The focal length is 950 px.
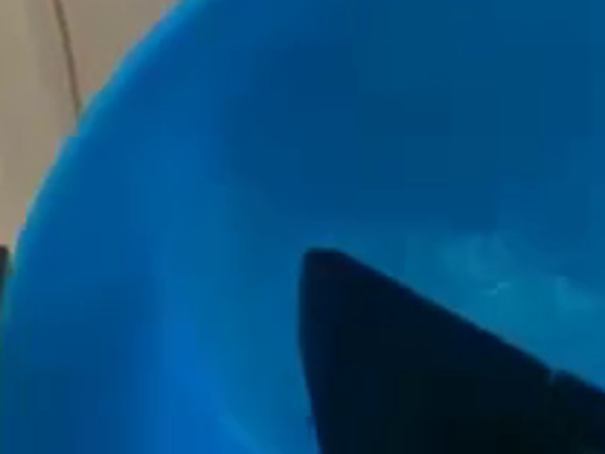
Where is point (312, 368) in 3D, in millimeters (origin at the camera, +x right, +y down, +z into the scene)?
(1, 16, 115)

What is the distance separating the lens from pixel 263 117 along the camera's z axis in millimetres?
104

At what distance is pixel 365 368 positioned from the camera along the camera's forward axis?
0.327 ft

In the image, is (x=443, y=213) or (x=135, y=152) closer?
(x=135, y=152)

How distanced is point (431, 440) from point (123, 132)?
3.9 centimetres

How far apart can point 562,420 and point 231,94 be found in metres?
0.05

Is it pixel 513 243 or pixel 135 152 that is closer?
pixel 135 152

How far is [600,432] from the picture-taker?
0.07 m

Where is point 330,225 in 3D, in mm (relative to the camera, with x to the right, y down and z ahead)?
(3, 0, 113)

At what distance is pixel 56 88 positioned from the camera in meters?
0.12

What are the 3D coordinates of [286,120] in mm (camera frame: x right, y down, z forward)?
(-2, -12, 105)

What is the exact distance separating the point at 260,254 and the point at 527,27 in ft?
0.12

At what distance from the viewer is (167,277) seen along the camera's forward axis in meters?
0.11

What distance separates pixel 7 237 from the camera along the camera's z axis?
0.12m

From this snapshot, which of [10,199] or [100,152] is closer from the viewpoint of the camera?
[100,152]

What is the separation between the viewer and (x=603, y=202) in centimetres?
11.7

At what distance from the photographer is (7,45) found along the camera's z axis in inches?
4.43

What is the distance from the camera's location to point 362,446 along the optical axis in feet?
0.34

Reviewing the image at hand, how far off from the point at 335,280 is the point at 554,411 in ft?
0.12

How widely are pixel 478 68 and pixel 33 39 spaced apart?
0.05 m
